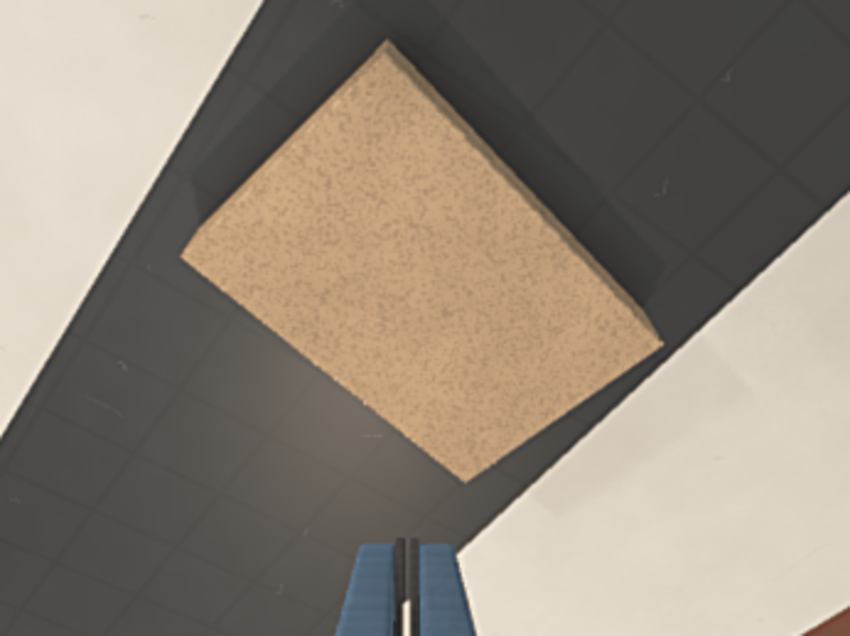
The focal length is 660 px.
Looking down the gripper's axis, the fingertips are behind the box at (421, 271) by 6.1 in.
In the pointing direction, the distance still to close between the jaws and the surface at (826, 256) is 7.3 in.
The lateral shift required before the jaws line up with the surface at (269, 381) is 2.6 in left.
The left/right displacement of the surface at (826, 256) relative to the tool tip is 7.0 in right.
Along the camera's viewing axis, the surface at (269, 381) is 12.0 in out.
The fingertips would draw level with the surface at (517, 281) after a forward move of 6.2 in.
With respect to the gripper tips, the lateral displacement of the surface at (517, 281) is 1.6 in right.
